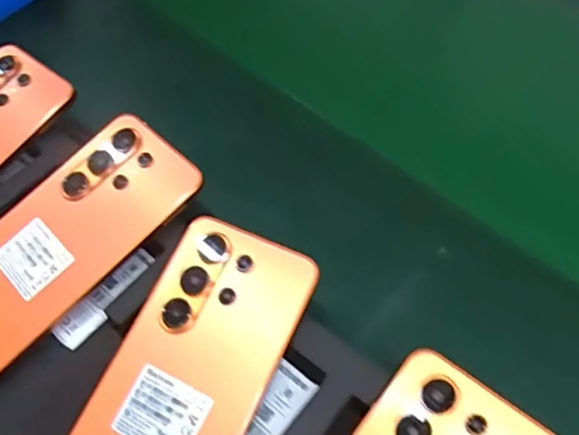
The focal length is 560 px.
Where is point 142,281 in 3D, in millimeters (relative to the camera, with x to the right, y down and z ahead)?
(-81, 35, 305)

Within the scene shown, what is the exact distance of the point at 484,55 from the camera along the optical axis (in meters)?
1.599

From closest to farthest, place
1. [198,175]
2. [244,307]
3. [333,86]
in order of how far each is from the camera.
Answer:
[244,307] → [198,175] → [333,86]

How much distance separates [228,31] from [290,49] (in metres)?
0.216

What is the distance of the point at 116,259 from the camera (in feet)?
1.029

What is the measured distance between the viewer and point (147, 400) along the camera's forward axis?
10.78 inches

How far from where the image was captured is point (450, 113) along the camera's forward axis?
1.734 meters

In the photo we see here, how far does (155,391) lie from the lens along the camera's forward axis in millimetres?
275

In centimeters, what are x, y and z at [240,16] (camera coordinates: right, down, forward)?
(-13.5, -54.9, 153.6)

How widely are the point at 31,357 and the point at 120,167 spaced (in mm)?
120

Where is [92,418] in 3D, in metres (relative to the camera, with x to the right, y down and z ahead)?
(-0.098, 0.100, 0.270)

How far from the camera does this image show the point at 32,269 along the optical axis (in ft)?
1.020

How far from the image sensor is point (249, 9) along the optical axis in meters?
1.529

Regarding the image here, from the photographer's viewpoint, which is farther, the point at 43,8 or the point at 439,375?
the point at 43,8

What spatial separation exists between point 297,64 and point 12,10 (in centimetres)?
130.2

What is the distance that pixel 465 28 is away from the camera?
1573mm

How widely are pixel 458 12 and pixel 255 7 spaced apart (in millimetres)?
536

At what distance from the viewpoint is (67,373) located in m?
0.302

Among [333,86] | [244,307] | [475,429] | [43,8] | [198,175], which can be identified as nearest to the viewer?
[475,429]

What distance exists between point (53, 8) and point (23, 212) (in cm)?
26.2

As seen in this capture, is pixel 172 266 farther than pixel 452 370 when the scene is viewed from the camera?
Yes

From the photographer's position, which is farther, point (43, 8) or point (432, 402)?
point (43, 8)

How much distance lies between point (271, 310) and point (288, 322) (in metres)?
0.011
